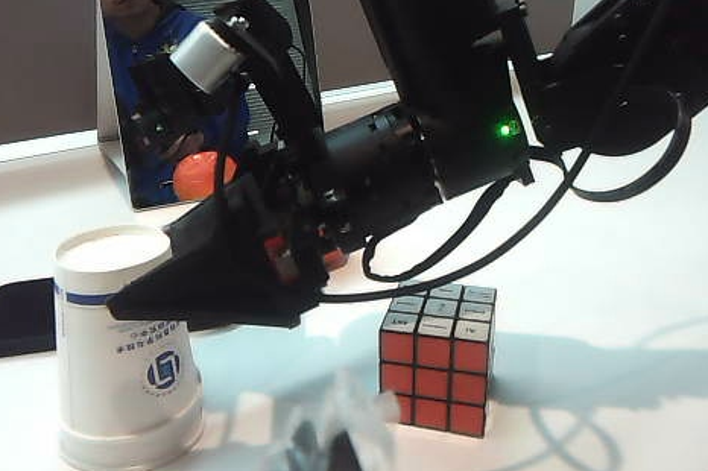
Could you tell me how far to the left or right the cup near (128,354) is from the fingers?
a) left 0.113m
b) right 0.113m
a
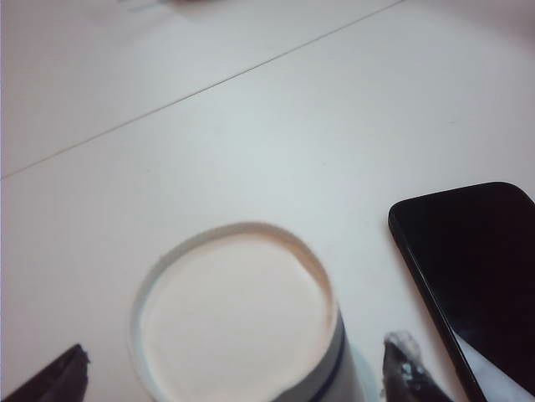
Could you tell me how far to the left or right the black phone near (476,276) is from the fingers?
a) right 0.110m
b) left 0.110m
a
